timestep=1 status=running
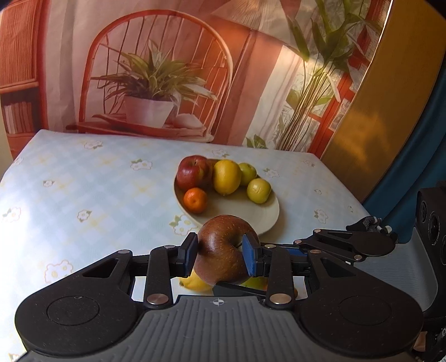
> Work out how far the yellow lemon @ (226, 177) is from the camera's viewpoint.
About 0.364m from the camera.
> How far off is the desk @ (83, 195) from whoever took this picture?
0.300m from the camera.
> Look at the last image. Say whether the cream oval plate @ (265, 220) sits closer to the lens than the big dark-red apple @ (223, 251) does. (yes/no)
No
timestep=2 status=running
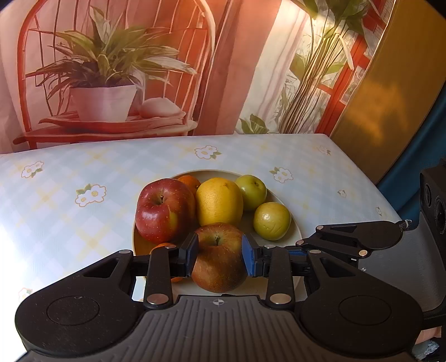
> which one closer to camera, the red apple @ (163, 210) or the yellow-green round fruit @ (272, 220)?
The red apple is in front.
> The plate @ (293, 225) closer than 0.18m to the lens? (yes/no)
No
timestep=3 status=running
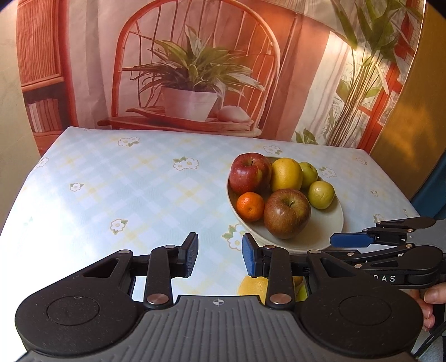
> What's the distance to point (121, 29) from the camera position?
Maybe 0.331m.
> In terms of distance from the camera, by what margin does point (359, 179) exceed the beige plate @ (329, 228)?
Point (359, 179) is farther by 0.141m.
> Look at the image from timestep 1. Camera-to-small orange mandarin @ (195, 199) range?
Close to 0.323m.
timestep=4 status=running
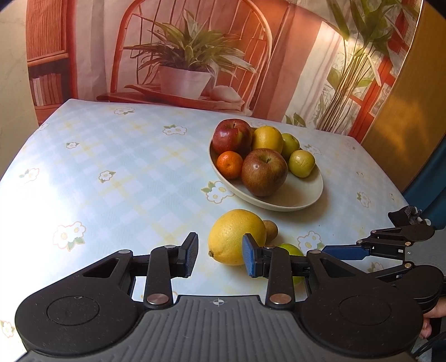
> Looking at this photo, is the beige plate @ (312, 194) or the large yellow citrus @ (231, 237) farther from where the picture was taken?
The beige plate sits farther back.
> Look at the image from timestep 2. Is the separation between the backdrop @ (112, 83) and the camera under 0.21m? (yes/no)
No
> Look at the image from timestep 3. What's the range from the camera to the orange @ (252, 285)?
That's 0.178m.
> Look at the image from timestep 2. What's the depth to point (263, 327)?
Estimated at 0.046m.
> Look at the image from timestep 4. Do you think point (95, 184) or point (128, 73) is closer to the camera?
point (95, 184)
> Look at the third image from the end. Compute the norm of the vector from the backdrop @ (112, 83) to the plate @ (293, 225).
Approximately 0.399m.
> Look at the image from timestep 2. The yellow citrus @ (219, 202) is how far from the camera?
Approximately 0.213m.
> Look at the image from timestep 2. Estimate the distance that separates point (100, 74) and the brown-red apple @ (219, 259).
Estimated: 0.381m.
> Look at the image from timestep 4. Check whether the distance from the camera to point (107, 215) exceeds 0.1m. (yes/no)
Yes
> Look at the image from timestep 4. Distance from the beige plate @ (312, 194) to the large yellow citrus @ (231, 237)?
Around 0.188m, point to point.
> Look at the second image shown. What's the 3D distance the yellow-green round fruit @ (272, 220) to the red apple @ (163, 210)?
I get 0.123m.
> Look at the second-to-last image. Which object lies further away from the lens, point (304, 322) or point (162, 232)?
Looks like point (162, 232).
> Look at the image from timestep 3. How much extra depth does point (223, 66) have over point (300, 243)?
Estimated 0.163m.
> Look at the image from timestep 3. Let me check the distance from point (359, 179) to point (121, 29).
Roughly 0.672m in a straight line.
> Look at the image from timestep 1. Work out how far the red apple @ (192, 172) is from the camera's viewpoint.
The depth is 0.337m.
